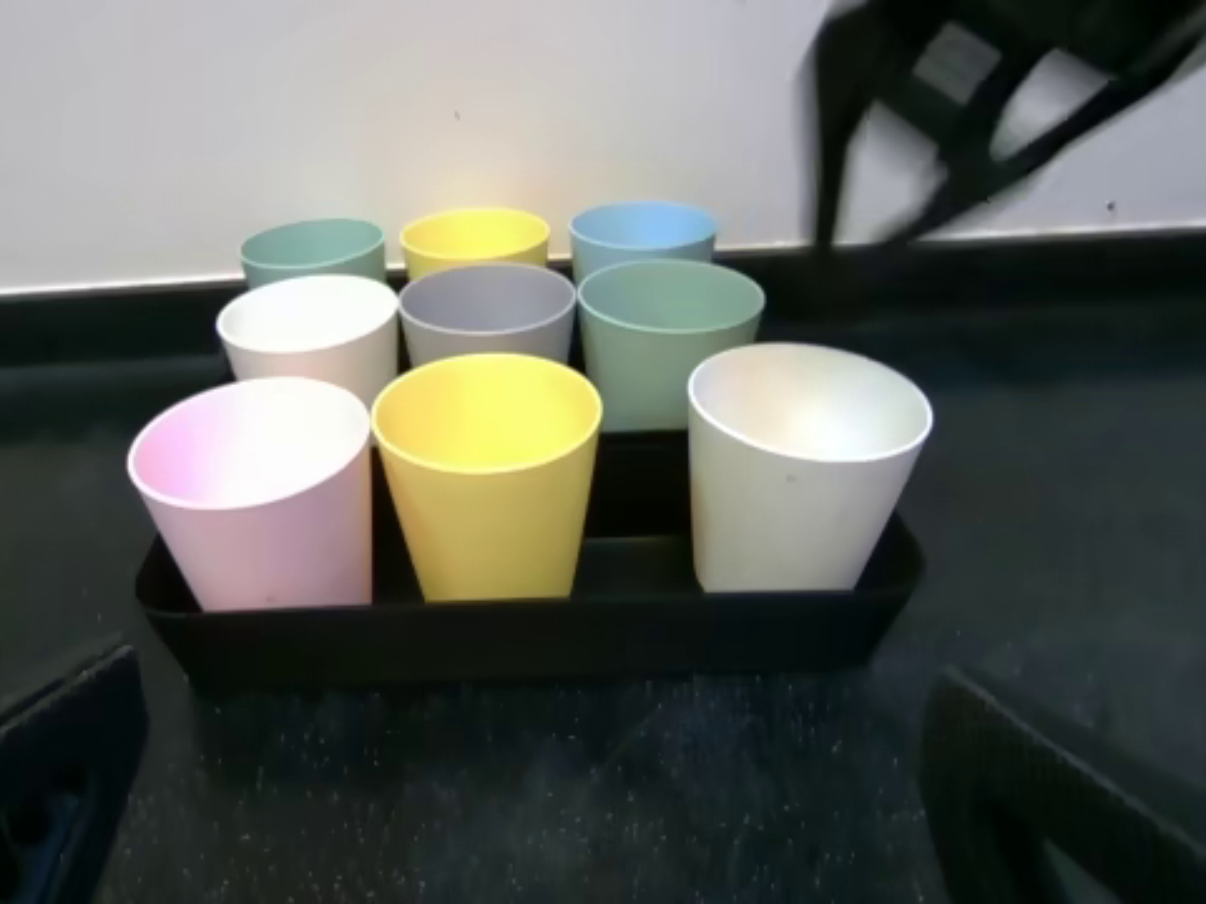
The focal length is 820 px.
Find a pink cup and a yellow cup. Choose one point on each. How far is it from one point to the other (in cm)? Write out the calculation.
Pink cup: pixel (249, 460), depth ≈ 29.1 cm
Yellow cup: pixel (486, 418), depth ≈ 30.6 cm
Gap across the image ≈ 8.6 cm
Depth gap = 30.6 - 29.1 = 1.5 cm
Straight-line distance = √(gap across the image² + depth gap²) = √(8.6² + 1.5²) = 8.7 cm
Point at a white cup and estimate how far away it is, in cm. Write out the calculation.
Location: (810, 418)
Opposite edges: (810, 347), (810, 588)
Span in the image = 588 - 347 = 241 px
Real span ≈ 8.5 cm
Distance from the camera = focal length × real span / span in the image = 820 × 8.5 / 241 = 28.9 cm
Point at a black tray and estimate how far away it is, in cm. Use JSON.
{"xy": [636, 626], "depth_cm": 27.2}
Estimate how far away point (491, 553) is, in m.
0.267
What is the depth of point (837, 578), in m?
0.275
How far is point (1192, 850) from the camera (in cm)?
6.3
